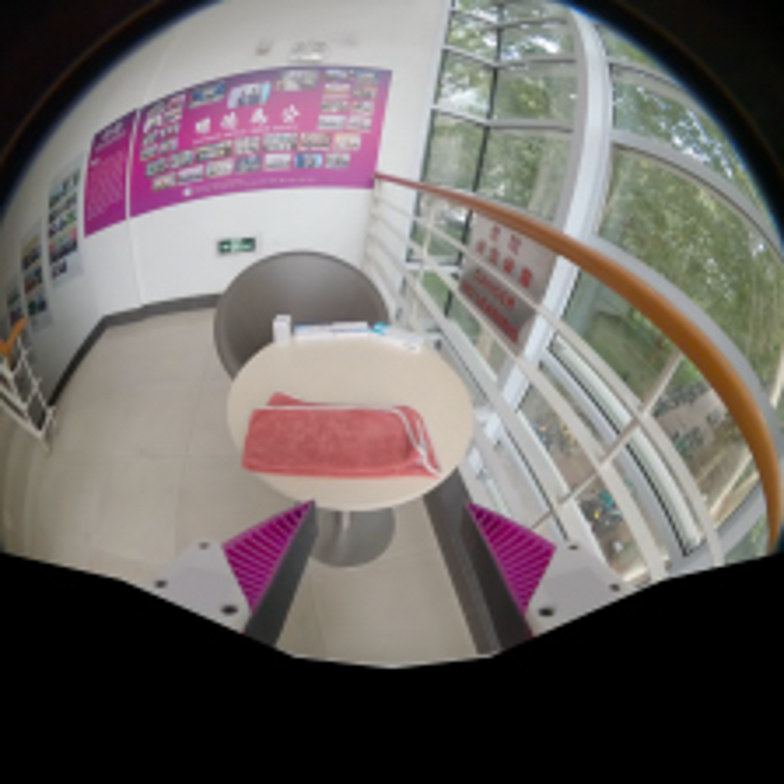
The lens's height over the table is 51 centimeters.
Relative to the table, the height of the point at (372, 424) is 3 centimeters.
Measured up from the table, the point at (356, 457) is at 3 centimeters.
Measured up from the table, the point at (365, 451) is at 3 centimeters.
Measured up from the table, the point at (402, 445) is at 3 centimeters.
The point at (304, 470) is 3 centimeters above the table.
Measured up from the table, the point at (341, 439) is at 3 centimeters.
